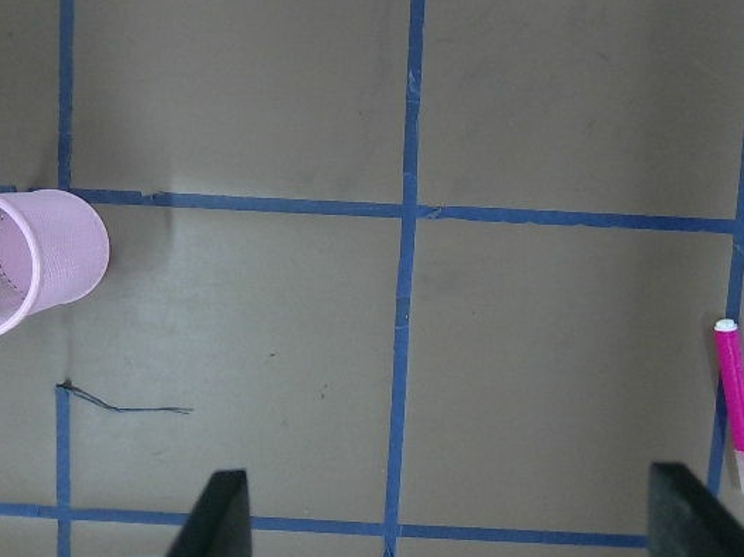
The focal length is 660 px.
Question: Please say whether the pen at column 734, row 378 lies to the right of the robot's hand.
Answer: yes

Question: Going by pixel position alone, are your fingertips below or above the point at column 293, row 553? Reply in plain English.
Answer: In the photo, the fingertips are above the point at column 293, row 553.

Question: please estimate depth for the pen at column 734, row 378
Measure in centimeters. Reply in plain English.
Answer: The image puts the pen at column 734, row 378 at a depth of 47.1 centimetres.

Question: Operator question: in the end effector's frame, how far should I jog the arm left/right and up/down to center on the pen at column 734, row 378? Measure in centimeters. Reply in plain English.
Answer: To center the pen at column 734, row 378 on the tool axis, the gripper moves 23.0 centimetres to the right and 7.2 centimetres down.

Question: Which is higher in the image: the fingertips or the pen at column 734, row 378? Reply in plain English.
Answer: In the image, the pen at column 734, row 378 appears higher than the fingertips.

